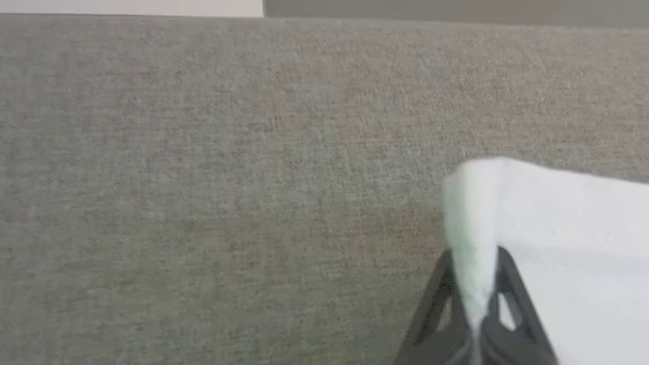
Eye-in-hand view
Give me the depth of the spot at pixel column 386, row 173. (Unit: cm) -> About 15.3 cm.
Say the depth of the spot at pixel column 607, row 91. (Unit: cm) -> About 17.7 cm.
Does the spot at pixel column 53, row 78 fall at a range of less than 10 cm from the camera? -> No.
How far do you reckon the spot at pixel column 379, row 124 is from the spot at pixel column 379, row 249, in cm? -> About 4.0 cm.
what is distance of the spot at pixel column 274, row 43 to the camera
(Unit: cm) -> About 17.6 cm.
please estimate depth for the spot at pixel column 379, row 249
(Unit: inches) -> About 5.6 in.
